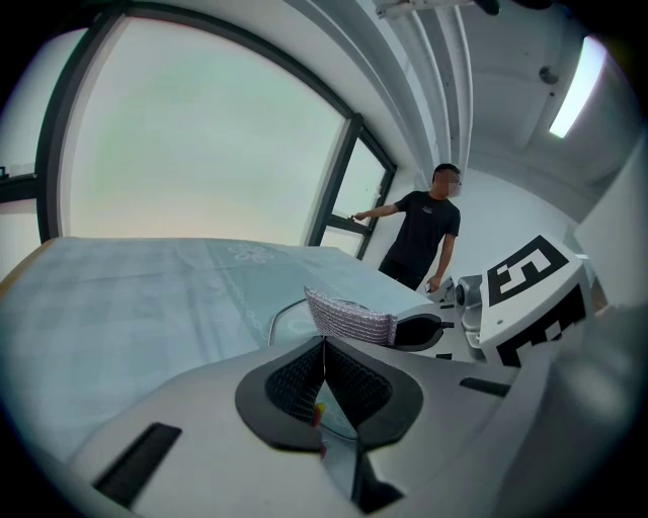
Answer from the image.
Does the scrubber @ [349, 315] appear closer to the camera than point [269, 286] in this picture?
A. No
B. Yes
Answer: B. Yes
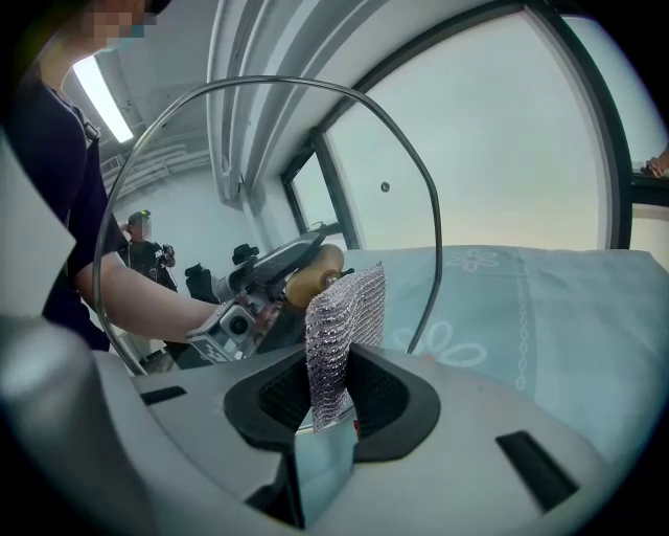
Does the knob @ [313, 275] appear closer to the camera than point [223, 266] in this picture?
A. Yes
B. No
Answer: A. Yes
